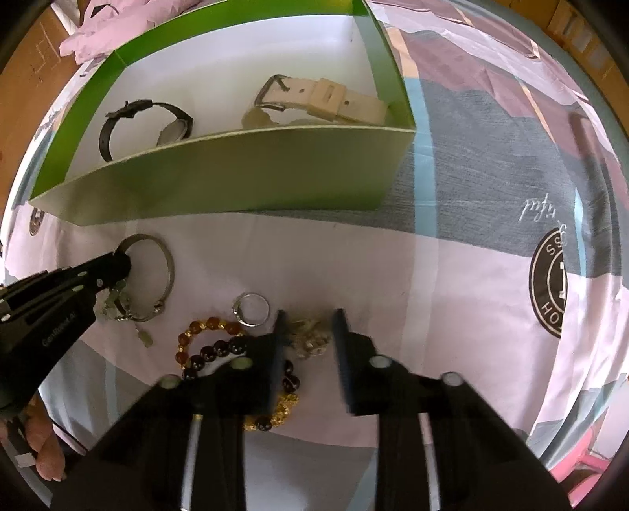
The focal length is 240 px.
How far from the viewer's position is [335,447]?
111 mm

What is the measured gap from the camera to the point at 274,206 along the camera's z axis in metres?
0.137

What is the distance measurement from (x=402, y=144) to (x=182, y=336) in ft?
0.497

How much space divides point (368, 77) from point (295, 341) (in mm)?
210

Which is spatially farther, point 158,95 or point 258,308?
point 158,95

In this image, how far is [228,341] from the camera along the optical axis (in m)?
0.123

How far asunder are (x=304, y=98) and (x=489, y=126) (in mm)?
172

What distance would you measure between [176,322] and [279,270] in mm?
76

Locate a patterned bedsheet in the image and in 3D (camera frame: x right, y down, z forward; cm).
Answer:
[472, 244], at (10.3, -0.8, 13.1)

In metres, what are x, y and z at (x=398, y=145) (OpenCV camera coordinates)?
(0.031, -0.040, 0.078)

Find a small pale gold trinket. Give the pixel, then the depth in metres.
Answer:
(311,338), 0.122 metres

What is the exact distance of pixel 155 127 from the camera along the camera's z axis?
17.0cm

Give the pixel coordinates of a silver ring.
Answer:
(254,309)

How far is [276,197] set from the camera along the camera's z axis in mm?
126

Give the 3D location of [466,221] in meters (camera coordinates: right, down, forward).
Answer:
(0.101, -0.023, 0.134)

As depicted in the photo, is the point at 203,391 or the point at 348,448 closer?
the point at 203,391

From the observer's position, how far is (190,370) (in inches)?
4.74

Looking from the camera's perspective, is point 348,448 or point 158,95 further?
point 158,95

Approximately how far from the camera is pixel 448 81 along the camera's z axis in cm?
15.7

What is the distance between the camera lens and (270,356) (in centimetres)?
8.2
